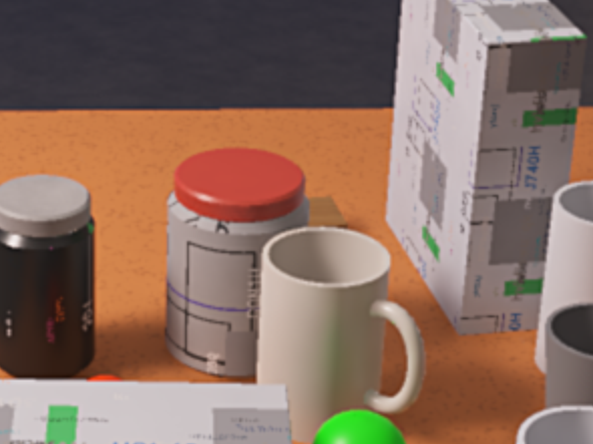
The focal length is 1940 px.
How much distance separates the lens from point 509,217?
49.92 inches

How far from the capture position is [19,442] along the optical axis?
3.421ft

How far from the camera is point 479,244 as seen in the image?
50.06 inches

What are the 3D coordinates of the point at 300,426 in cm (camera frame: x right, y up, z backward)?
(0.2, -12.3, -117.1)

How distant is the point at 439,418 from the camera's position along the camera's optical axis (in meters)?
1.208

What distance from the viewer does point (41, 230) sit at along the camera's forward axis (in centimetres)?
116.7

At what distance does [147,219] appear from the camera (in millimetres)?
1431

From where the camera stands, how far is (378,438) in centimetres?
108.8

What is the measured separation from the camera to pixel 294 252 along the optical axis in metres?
1.192

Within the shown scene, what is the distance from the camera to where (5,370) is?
1.216 m
